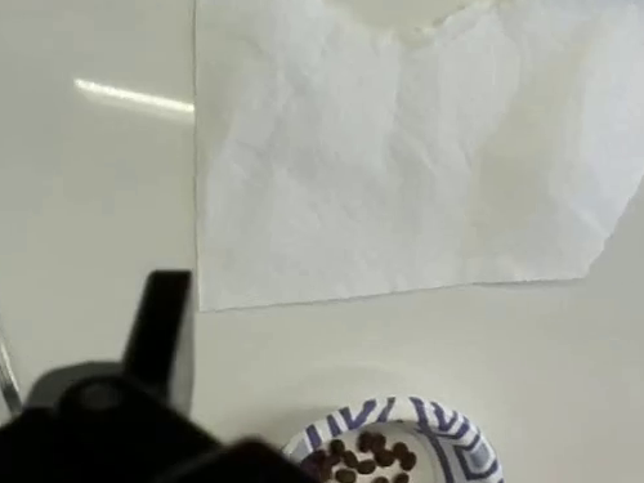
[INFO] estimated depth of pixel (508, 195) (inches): 19.5
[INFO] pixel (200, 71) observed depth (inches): 16.7
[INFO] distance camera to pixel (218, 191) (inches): 17.4
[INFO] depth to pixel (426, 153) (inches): 18.6
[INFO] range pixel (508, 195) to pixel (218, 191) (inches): 6.1
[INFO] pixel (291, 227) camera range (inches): 18.1
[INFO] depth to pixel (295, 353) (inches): 18.8
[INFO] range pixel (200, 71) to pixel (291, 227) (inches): 3.5
